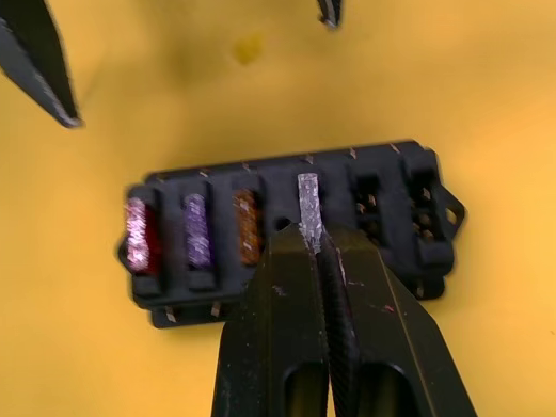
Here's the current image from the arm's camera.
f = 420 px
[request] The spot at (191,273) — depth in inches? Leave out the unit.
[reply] 4.4
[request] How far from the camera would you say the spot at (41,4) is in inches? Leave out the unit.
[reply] 4.3
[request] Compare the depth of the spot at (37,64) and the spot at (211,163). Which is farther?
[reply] spot at (211,163)
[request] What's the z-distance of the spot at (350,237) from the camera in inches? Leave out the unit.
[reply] 3.6
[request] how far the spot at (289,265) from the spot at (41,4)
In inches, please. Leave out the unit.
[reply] 3.8
